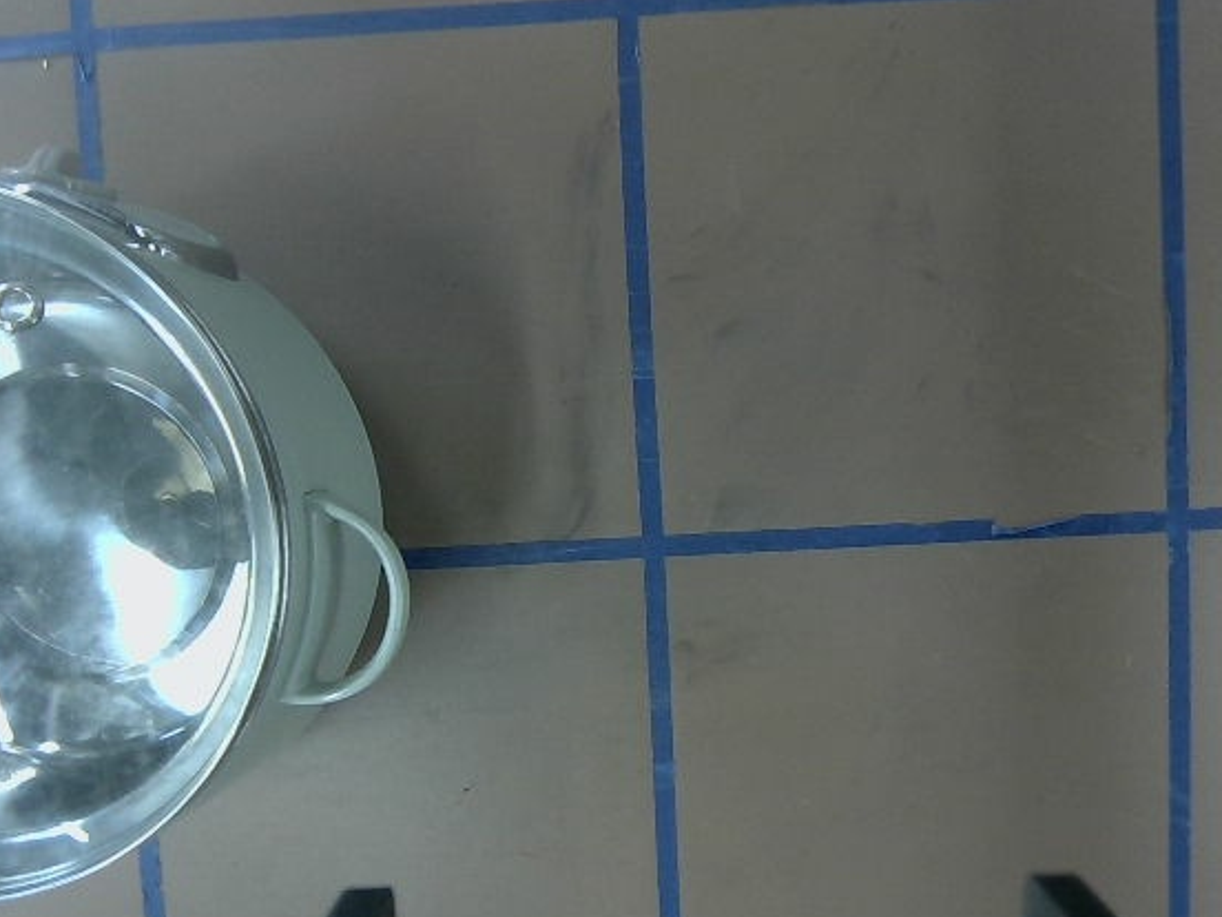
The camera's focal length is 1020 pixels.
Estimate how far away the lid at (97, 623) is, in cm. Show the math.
Physical size ≈ 21.6 cm
Edge pixels: (97, 220), (97, 867)
Apparent size = 867 − 220 = 647 px
Distance = focal length × physical size / apparent size = 1020 × 21.6 / 647 = 34.1 cm
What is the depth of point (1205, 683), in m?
0.467
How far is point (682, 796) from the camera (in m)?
0.475
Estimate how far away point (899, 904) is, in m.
0.478
